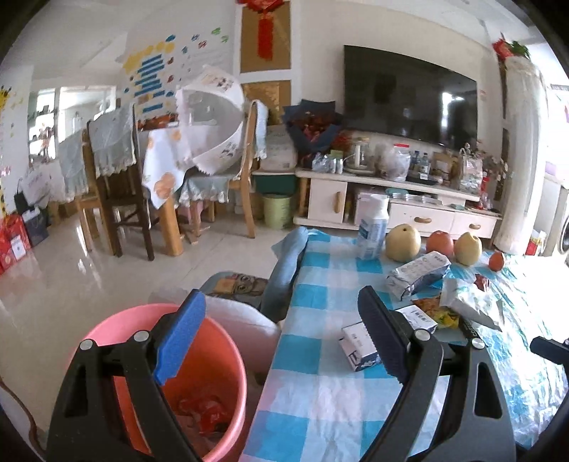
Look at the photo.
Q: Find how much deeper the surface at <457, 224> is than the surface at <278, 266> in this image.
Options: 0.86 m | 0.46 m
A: 0.86 m
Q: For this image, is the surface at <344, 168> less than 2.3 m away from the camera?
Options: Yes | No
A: Yes
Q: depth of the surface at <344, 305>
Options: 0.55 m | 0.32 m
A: 0.32 m
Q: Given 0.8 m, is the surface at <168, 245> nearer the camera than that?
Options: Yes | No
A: No
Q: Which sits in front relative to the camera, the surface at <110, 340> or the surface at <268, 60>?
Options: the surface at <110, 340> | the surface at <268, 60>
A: the surface at <110, 340>
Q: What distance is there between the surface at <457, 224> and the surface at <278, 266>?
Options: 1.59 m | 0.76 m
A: 1.59 m
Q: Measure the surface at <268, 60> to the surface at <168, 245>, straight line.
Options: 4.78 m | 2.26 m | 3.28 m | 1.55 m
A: 1.55 m
